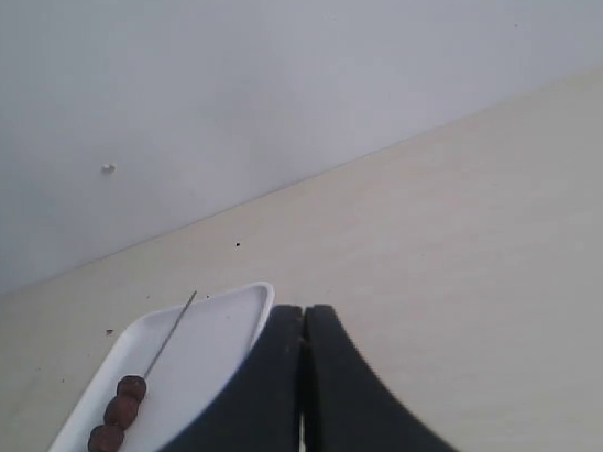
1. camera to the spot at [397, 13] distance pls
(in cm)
It's about 59.5 cm away.
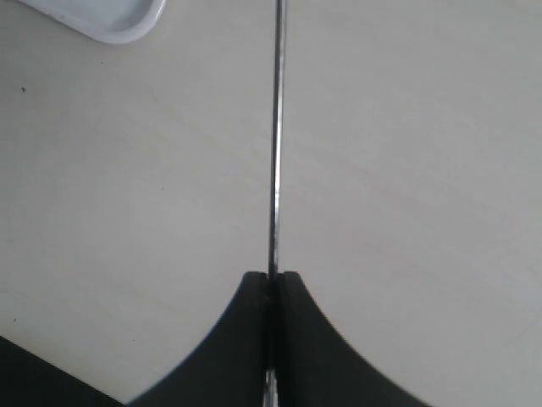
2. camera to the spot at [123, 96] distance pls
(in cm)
It's about 26.2 cm away.
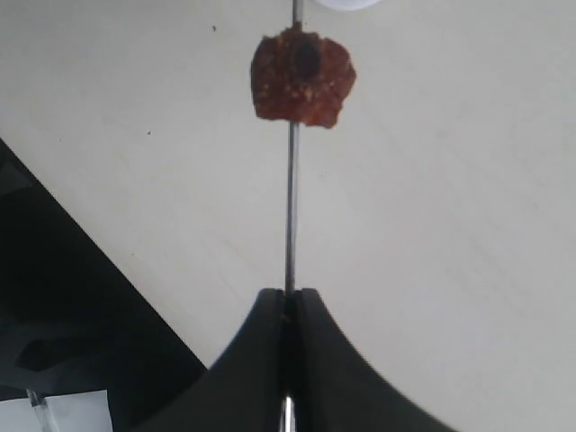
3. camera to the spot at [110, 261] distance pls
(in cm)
It's about 31.6 cm away.
